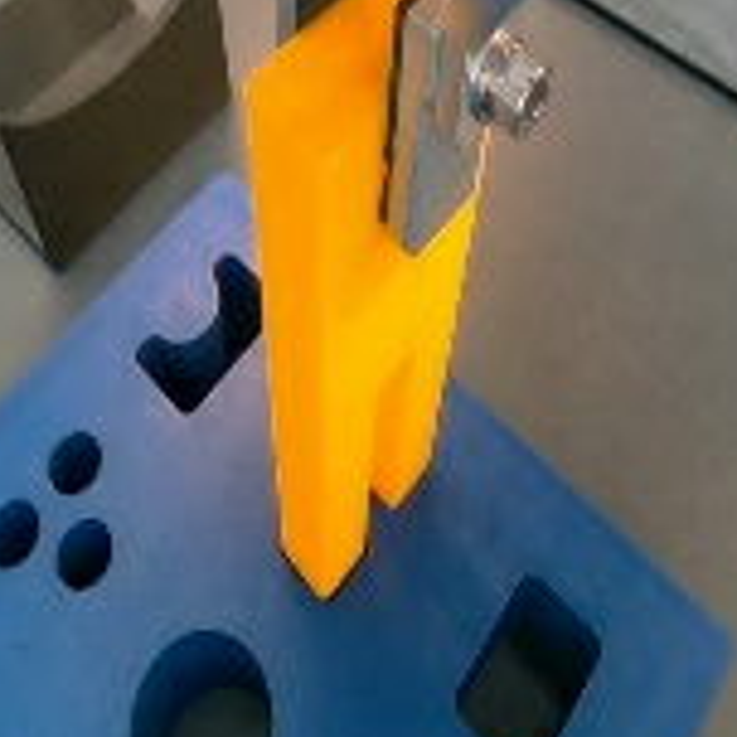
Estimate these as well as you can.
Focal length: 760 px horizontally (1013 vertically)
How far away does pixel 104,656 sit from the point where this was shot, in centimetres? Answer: 23.6 cm, roughly.
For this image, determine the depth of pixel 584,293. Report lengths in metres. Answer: Depth: 0.357 m.
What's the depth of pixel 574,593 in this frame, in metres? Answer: The depth is 0.248 m.
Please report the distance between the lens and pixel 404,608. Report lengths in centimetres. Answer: About 24.5 cm.
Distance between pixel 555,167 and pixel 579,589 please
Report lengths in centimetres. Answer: ~19.2 cm
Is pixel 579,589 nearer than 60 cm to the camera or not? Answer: Yes
